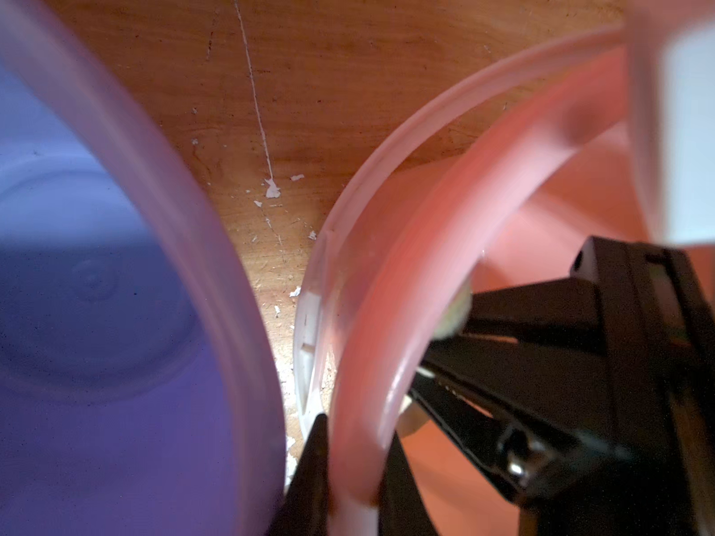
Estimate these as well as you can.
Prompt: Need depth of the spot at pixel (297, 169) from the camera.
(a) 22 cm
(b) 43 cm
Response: a

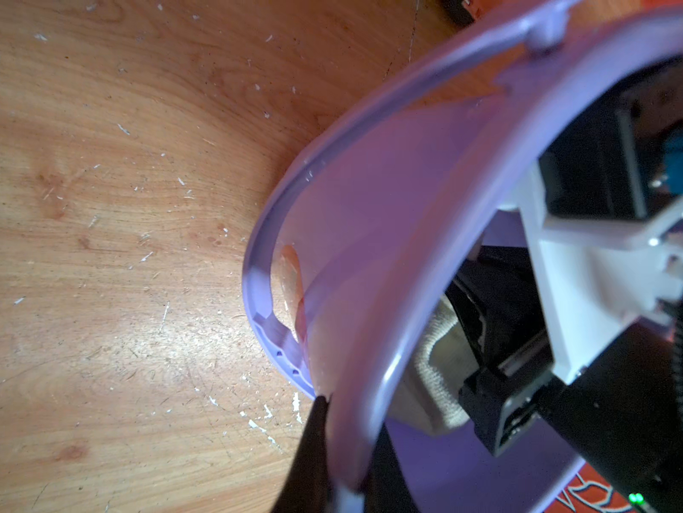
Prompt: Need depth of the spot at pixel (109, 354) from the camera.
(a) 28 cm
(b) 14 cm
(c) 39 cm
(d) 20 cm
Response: d

